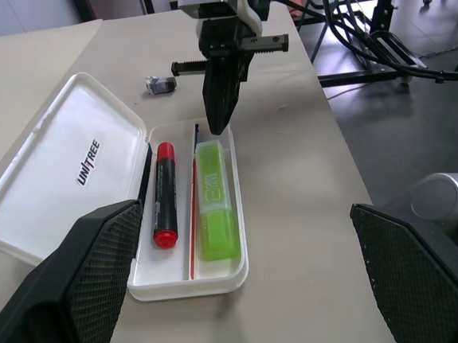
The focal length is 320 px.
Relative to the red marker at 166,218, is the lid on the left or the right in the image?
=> left
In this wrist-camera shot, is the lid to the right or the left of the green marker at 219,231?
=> left
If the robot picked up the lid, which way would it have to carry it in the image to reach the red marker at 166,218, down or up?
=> down
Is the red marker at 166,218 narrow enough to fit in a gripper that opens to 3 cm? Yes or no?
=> yes
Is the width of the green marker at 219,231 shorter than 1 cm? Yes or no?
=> no
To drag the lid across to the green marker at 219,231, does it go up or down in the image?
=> down
